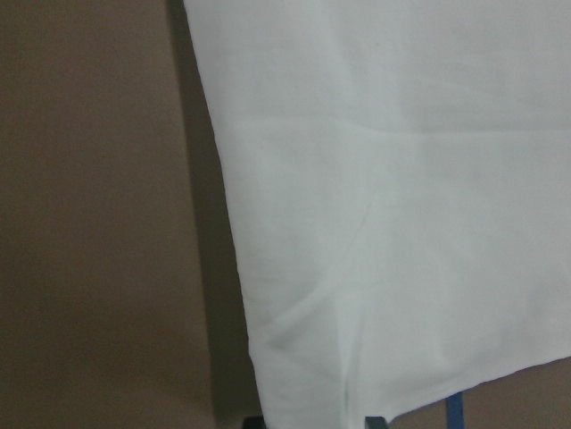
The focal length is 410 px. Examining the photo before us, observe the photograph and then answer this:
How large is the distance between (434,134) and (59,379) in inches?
7.50

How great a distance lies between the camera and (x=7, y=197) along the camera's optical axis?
0.144m

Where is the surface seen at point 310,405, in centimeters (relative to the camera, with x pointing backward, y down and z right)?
(-16.2, 7.3, 0.9)

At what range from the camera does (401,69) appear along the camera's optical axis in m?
0.198

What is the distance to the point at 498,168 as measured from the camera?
0.216 m

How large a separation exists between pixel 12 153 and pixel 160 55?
0.064 meters

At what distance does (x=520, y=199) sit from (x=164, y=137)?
183 mm

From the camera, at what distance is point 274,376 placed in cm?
16.0

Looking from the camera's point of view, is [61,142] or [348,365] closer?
[61,142]

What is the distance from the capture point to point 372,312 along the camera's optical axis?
0.188m

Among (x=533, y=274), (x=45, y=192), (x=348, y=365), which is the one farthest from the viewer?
(x=533, y=274)

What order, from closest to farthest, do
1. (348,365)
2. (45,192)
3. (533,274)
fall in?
(45,192) → (348,365) → (533,274)

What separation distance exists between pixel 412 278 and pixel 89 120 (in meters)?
0.154

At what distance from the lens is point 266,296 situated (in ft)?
0.547

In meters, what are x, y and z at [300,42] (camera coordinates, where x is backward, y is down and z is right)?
(-0.176, -0.074, 0.006)

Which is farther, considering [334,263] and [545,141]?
[545,141]

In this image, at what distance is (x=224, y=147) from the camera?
16.7cm

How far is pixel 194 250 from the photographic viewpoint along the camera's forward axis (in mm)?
165

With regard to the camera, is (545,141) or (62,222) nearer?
(62,222)

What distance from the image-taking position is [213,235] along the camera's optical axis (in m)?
0.167

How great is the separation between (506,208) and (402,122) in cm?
7.5

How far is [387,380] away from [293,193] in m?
0.095

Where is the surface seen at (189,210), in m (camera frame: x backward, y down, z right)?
(-0.164, -0.003, -0.038)
